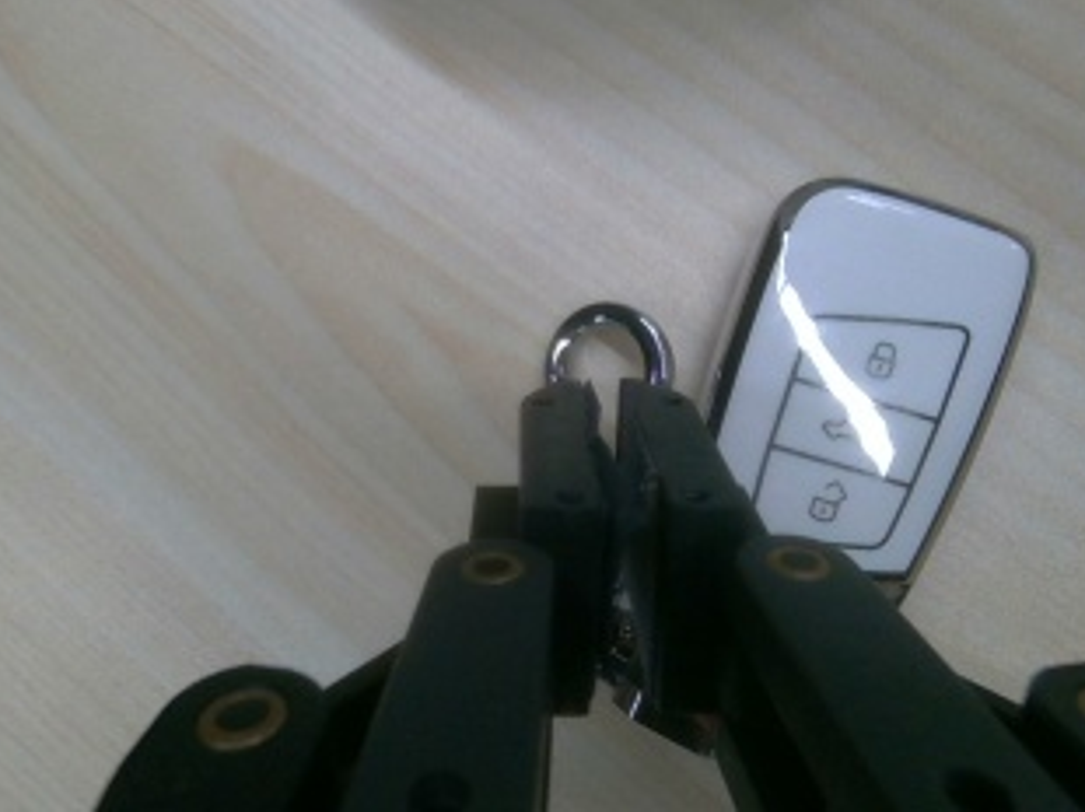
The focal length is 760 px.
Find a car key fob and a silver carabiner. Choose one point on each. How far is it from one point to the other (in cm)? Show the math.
Car key fob: at (880, 316), depth ≈ 12.3 cm
Silver carabiner: at (600, 313), depth ≈ 13.2 cm
Gap in the image plane ≈ 4.4 cm
Depth gap = 13.2 - 12.3 = 0.9 cm
Distance = sqrt(gap in the image plane^2 + depth gap^2) = sqrt(4.4^2 + 0.9^2) = 4.5 cm
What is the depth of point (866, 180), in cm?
13.2
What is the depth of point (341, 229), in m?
0.14
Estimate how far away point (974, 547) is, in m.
0.13
